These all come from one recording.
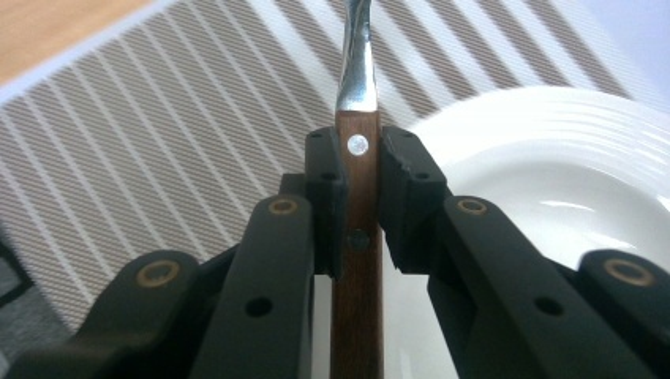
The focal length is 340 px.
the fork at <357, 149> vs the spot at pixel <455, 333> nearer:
the spot at pixel <455, 333>
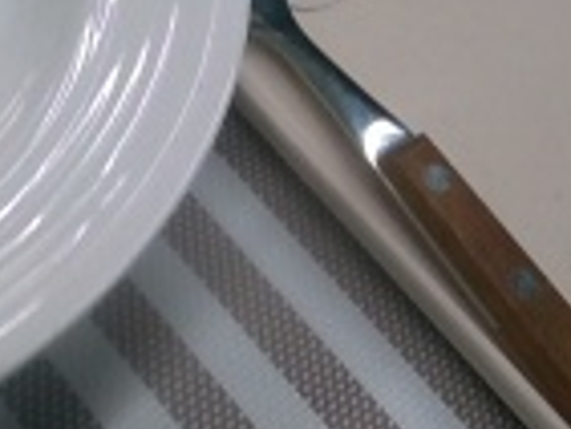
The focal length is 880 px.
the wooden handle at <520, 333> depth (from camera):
172 millimetres
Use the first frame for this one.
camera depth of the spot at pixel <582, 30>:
187 millimetres
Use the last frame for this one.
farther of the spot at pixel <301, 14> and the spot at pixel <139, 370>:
the spot at pixel <301, 14>
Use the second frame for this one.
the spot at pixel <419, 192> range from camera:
180 millimetres
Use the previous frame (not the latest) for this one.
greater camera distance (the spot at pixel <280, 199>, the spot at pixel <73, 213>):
the spot at pixel <73, 213>
